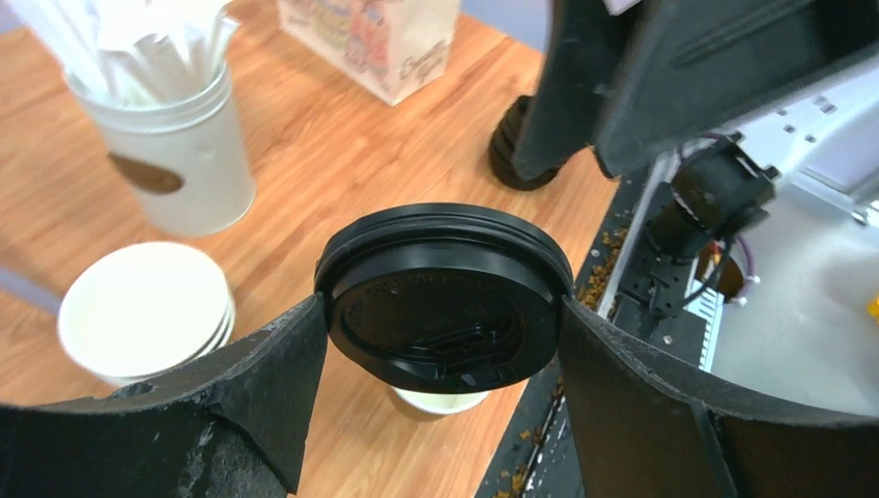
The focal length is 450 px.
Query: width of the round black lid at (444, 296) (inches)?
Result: 2.8 in
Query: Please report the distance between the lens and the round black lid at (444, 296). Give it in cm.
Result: Roughly 13.3 cm.
